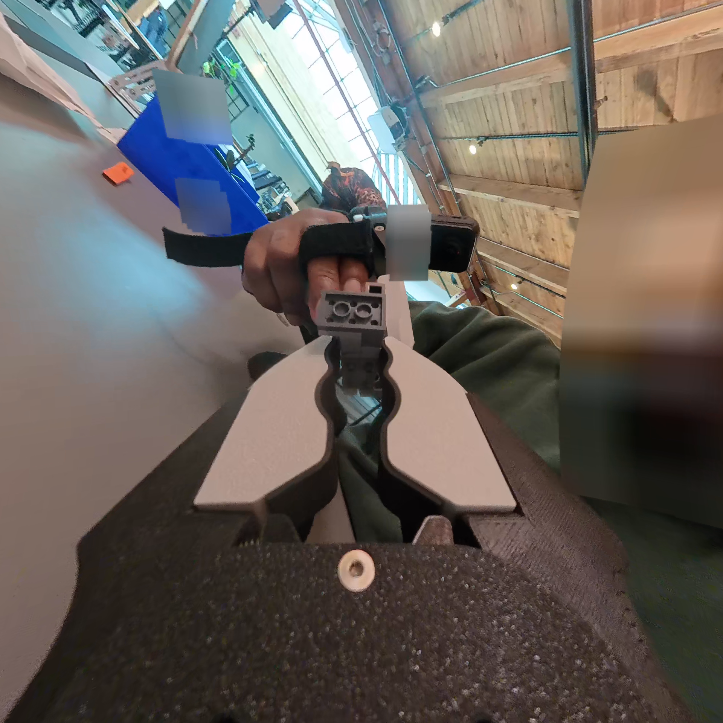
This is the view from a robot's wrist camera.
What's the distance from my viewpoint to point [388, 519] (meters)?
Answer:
0.278
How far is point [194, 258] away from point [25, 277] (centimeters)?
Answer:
8.8
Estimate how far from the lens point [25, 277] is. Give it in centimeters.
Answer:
17.0
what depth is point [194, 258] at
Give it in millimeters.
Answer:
220
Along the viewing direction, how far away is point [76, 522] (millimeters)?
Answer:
117
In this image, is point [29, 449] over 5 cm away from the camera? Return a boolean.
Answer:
True
